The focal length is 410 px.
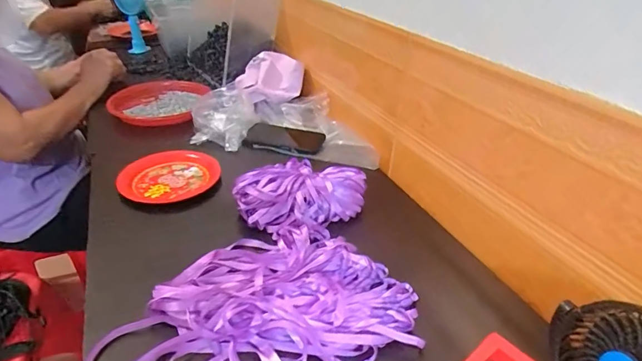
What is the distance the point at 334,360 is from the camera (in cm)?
43.1

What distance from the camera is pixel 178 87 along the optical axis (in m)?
1.19

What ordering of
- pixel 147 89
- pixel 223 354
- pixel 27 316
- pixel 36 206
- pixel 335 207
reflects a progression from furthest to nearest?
pixel 147 89, pixel 36 206, pixel 27 316, pixel 335 207, pixel 223 354

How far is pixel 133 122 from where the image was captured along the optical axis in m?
1.00

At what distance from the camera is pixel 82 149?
3.413 ft

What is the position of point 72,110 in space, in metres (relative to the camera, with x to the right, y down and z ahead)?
(-0.581, -0.163, 0.958)

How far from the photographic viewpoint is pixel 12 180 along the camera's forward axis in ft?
3.10

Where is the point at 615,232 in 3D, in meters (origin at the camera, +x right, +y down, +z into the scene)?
(0.298, 0.053, 0.414)

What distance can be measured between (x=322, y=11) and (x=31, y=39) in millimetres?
1387

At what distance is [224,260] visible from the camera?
0.55 m

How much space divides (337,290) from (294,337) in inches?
2.98

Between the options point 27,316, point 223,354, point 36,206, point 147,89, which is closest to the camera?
point 223,354

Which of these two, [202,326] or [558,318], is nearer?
[558,318]

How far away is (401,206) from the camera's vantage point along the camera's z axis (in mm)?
751

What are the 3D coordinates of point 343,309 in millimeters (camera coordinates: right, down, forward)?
(26, 149, 473)

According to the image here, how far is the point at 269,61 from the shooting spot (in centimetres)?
109.1

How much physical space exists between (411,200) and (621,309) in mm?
417

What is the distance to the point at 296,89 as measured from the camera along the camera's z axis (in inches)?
41.13

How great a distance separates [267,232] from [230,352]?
0.687 ft

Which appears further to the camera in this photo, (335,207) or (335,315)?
(335,207)

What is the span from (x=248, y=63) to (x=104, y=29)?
111.7cm

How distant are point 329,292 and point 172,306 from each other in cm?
18.0

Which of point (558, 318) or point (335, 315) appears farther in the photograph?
point (335, 315)
